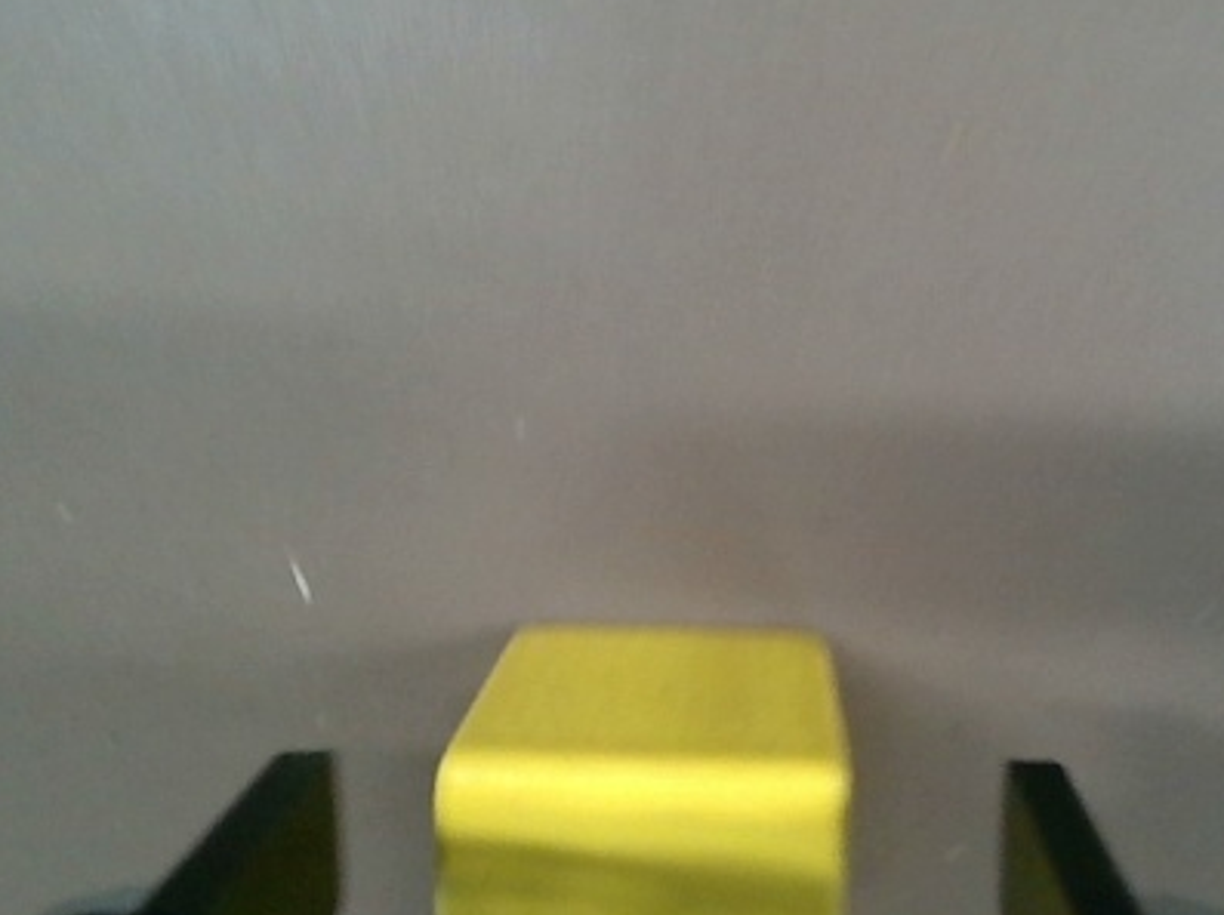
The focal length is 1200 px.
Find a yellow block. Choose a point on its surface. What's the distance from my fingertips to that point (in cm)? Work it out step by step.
Where the fingertips would meet: pixel (681, 796), depth ≈ 16.4 cm
Yellow block: pixel (639, 780), depth ≈ 13.9 cm
Ahead = object depth − fingertip depth = 13.9 − 16.4 = -2.5 cm
Right of the fingertips ≈ -0.3 cm
Down from the fingertips ≈ -1.1 cm
Straight-line distance = √(ahead² + right² + down²) = √((-2.5)² + (-0.3)² + (-1.1)²) = 2.7 cm
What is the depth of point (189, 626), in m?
0.193
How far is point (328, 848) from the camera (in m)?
0.148
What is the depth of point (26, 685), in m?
0.195
